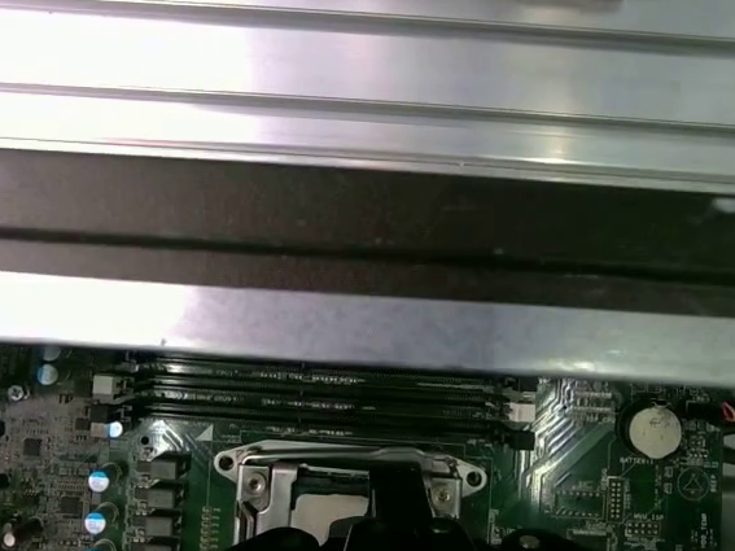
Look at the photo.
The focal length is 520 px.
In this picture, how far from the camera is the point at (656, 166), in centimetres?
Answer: ~23.2 centimetres
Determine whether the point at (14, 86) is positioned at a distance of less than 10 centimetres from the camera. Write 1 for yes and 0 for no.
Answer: 0
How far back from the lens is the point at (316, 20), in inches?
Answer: ~9.0 inches
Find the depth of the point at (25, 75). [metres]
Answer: ~0.228 metres
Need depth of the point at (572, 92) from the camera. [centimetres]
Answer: ~23.0 centimetres
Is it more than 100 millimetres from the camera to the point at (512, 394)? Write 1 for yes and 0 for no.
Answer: 1
